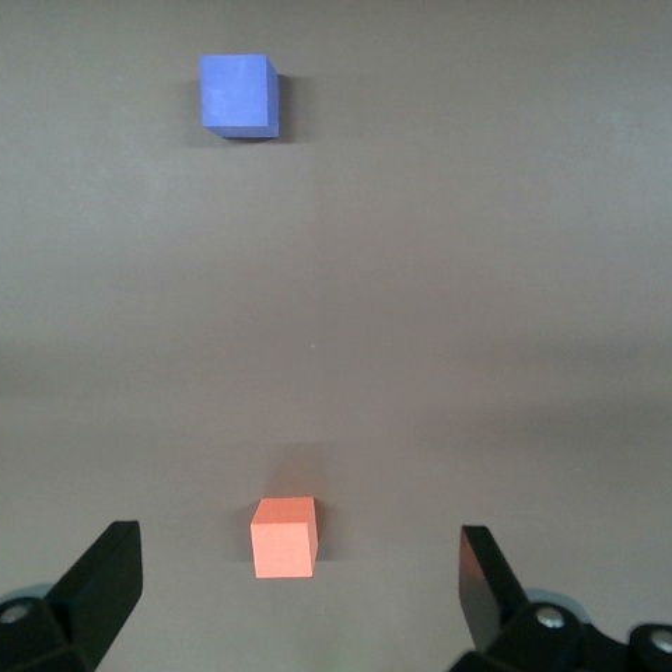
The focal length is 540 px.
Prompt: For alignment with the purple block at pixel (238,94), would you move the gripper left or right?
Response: left

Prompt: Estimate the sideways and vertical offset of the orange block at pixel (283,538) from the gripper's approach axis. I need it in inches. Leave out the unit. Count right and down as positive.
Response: [-1.8, 7.7]

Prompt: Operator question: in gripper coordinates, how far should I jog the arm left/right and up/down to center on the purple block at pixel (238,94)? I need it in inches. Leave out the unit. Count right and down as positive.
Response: [-3.0, -9.4]

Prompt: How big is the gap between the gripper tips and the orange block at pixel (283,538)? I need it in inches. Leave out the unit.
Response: 17.0

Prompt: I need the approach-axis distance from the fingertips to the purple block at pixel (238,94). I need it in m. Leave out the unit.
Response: 0.346

